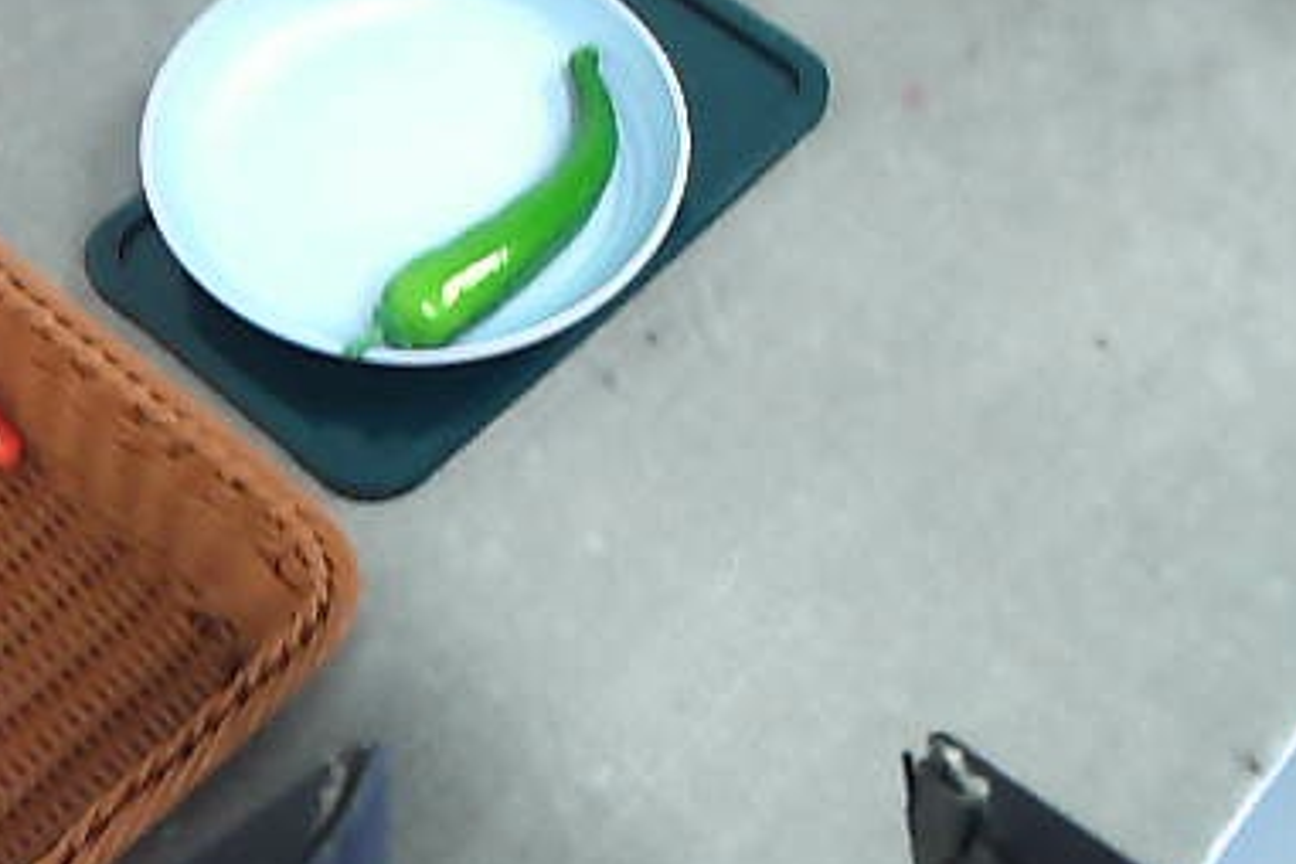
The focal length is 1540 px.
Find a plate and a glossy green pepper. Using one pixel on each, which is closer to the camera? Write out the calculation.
Plate: at (369, 93), depth: about 61.2 cm
Glossy green pepper: at (450, 287), depth: about 54.3 cm
Depths: 54.3 < 61.2
Closer to the camera: glossy green pepper
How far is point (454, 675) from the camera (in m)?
0.495
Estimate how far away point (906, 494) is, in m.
0.529
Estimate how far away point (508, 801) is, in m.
0.475
